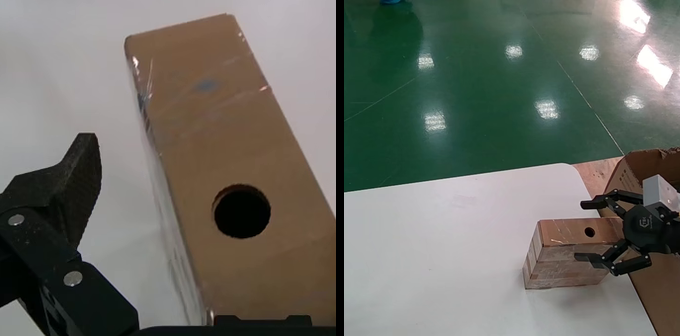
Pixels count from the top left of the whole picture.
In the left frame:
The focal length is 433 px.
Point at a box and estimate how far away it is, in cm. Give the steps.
Pixel: (226, 110)
Opposite edges: (178, 216), (303, 156)
Apparent size = √((303 - 178)² + (216 - 156)²) = 139 px
Physical size ≈ 4.9 cm
Depth = focal length · physical size / apparent size = 433 · 4.9 / 139 = 15.3 cm
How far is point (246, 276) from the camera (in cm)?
13.4
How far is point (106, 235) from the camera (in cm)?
38.4
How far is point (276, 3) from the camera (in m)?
0.52
